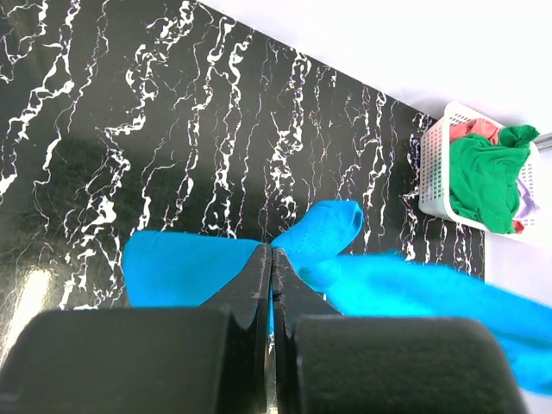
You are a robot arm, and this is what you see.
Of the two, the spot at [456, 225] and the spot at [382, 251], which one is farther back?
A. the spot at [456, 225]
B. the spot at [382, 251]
A.
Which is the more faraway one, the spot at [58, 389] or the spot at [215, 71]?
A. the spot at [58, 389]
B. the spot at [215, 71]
B.
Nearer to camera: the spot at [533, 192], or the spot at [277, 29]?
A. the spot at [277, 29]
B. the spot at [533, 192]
A.
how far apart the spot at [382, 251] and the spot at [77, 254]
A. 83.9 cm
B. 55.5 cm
B.
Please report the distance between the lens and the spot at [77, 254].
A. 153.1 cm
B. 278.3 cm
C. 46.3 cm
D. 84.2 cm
C.
